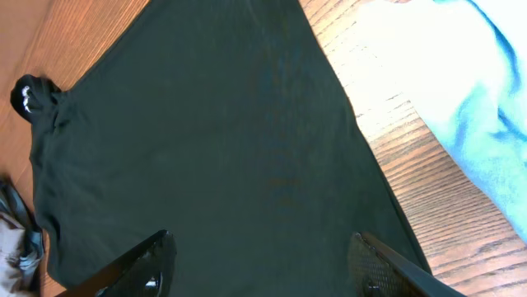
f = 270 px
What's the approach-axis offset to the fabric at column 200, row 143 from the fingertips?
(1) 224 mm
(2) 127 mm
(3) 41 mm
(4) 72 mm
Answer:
(1)
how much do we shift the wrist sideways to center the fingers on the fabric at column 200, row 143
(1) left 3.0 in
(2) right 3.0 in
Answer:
(1)
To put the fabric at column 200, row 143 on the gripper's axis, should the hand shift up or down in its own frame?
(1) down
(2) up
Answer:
(1)
